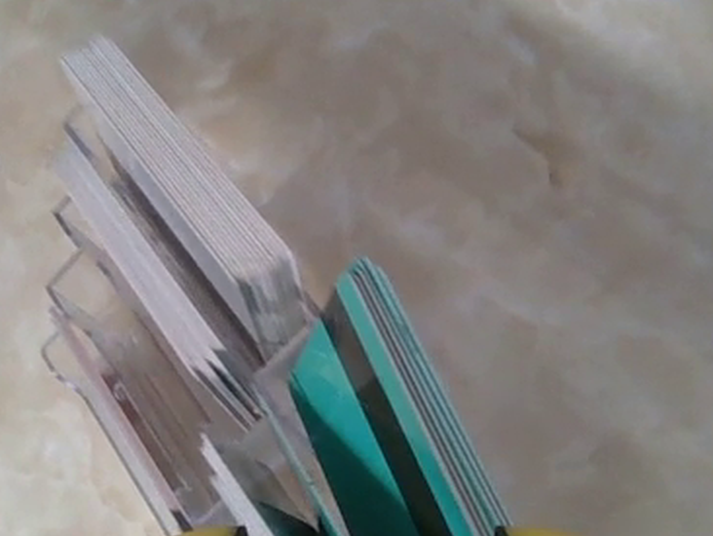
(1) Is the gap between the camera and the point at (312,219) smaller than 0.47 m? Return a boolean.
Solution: True
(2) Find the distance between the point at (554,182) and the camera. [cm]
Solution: The camera is 26.5 cm from the point at (554,182).
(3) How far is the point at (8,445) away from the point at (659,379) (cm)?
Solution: Approximately 24.7 cm.
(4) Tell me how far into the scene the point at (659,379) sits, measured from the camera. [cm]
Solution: Maybe 23.4 cm.
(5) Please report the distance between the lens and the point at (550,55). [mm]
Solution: 281 mm.
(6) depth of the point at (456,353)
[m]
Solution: Roughly 0.258 m.
